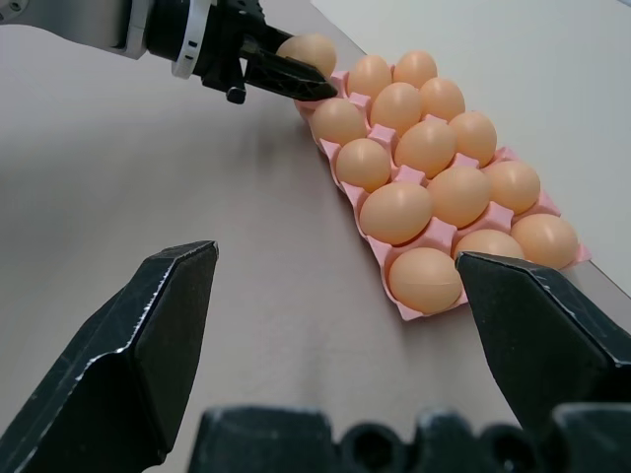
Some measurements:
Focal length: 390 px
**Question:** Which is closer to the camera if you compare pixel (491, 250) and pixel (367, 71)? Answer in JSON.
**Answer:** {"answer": "pixel (491, 250)"}

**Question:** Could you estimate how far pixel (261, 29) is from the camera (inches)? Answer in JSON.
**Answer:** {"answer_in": 10.3}

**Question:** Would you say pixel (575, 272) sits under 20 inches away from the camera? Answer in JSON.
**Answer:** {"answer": true}

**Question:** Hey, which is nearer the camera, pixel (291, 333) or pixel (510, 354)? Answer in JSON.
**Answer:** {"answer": "pixel (510, 354)"}

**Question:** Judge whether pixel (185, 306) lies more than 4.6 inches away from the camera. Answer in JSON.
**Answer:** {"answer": false}

